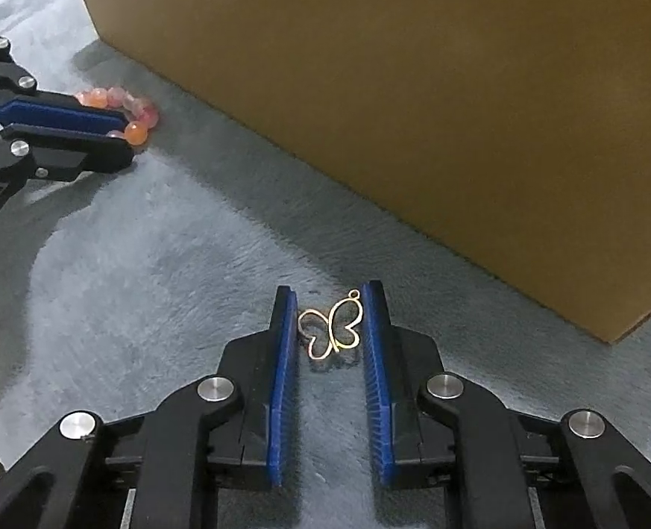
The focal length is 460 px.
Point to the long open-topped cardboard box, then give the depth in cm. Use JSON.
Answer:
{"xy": [473, 71], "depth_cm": 7.9}

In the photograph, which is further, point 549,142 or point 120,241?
point 120,241

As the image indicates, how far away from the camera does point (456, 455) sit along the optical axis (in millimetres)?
68

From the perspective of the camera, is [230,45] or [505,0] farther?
[230,45]

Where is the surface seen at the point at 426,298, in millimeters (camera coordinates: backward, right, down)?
(-132, 29, 10)

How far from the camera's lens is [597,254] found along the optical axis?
0.307 feet

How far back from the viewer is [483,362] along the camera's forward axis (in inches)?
4.75

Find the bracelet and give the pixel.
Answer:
[137, 116]

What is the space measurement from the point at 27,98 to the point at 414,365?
0.161 meters

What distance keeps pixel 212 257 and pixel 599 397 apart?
12.6 cm

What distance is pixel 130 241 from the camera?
15.1 cm

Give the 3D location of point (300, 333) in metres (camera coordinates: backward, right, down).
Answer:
(-0.127, -0.007, 0.019)

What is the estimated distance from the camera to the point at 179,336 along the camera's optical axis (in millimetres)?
132

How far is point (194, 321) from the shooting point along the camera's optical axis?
13.5 cm

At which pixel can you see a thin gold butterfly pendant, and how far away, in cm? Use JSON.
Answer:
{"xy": [333, 333], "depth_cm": 12.8}

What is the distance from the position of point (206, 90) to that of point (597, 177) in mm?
146

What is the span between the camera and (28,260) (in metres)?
0.151

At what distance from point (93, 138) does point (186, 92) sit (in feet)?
0.172

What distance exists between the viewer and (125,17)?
0.171 m
